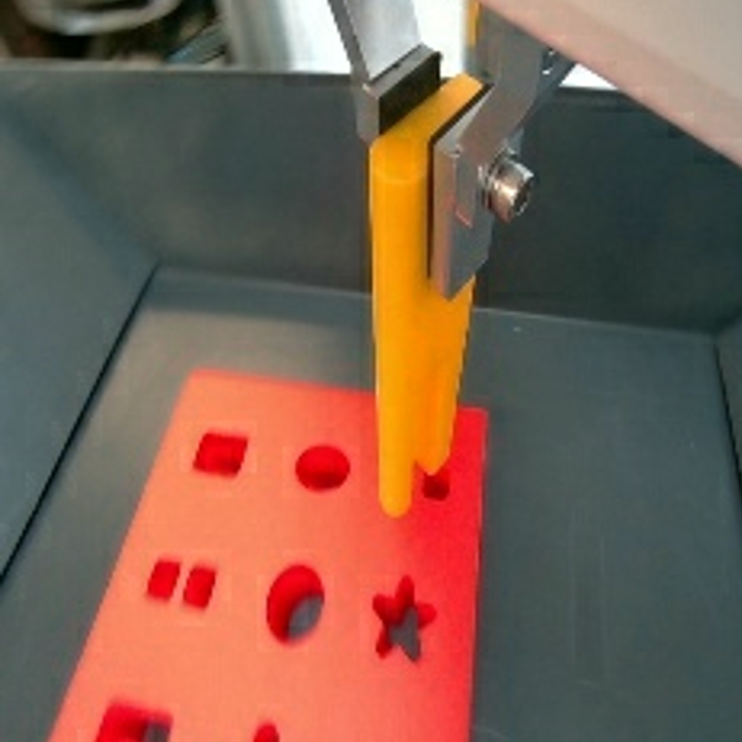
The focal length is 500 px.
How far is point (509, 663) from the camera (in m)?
0.322
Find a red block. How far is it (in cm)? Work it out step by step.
Location: (277, 608)
Endpoints: (120, 562), (476, 581)
Size in the image = √((476 − 120)² + (581 − 562)²) = 357 px
Actual size ≈ 22.6 cm
Distance = focal length × actual size / size in the image = 500 × 22.6 / 357 = 31.7 cm
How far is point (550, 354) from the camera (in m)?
0.432
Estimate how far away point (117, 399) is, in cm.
43.8
